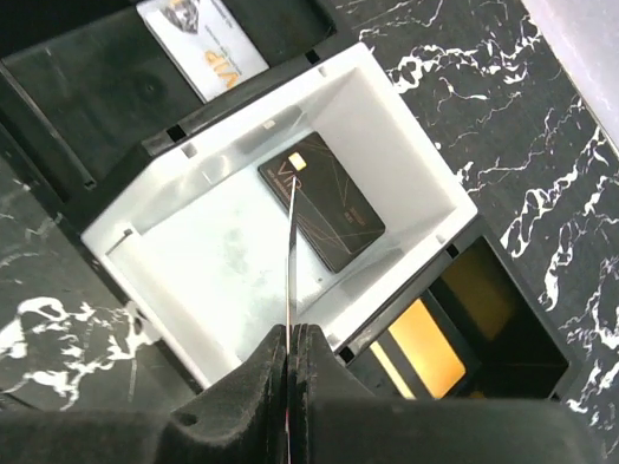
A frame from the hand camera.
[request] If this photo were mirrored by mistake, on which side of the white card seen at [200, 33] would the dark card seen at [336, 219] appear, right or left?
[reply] Left
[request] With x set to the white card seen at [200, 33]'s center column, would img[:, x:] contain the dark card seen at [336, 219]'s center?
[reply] Yes
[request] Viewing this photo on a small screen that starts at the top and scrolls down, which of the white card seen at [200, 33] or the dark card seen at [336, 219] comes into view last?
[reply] The dark card
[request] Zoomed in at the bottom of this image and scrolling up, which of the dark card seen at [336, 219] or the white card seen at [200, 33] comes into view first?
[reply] The dark card
